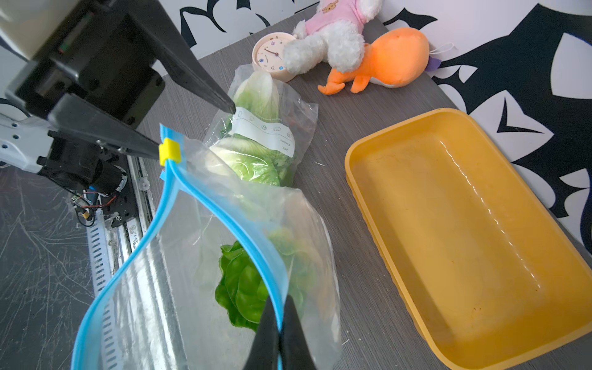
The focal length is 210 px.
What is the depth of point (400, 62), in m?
0.41
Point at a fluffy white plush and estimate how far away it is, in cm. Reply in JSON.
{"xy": [334, 45], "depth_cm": 41.0}
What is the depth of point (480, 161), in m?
0.37
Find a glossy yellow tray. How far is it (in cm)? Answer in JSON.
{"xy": [492, 276], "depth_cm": 34.3}
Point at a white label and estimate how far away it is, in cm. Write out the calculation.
Pixel: (272, 135)
Edge pixels: (232, 119), (294, 143)
Span in the image = √((294 - 232)² + (143 - 119)²) = 66 px
Actual span ≈ 12.3 cm
Distance = focal length × actual span / span in the image = 210 × 12.3 / 66 = 39.1 cm
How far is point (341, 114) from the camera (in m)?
0.48
